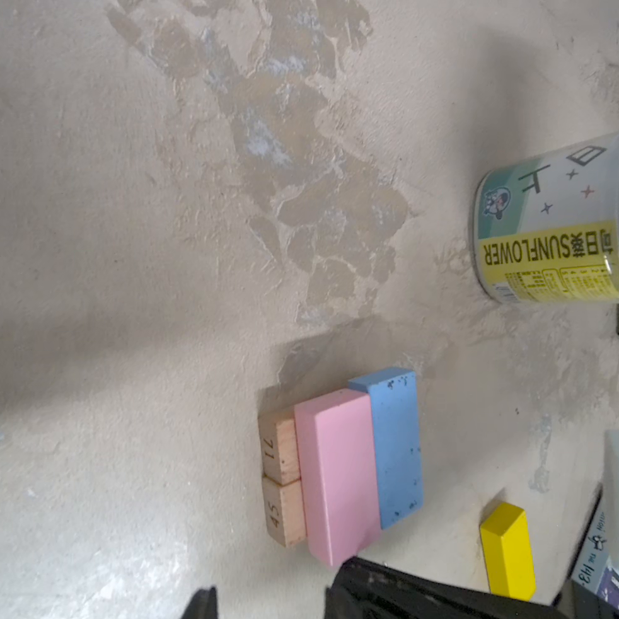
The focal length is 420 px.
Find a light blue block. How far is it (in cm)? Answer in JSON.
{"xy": [390, 386], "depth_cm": 18.1}
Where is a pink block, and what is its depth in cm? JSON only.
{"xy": [335, 442], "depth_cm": 16.6}
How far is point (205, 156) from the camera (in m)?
0.163
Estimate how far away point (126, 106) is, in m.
0.146
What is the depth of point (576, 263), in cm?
21.7
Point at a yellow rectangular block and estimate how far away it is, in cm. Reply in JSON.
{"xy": [503, 531], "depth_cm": 26.8}
